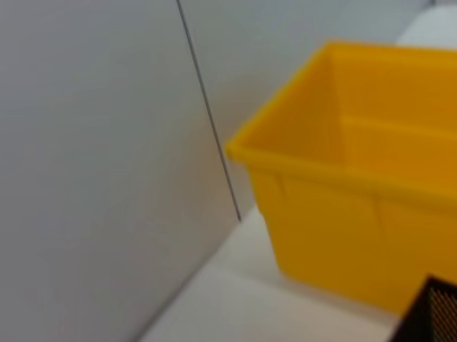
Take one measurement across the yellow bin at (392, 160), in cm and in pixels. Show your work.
Actual size ≈ 17.5 cm
Edges: (384, 46), (384, 307)
Size in the image = 307 - 46 = 261 px
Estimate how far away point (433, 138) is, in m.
0.484
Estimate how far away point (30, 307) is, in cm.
40.5
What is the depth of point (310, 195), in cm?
41.0
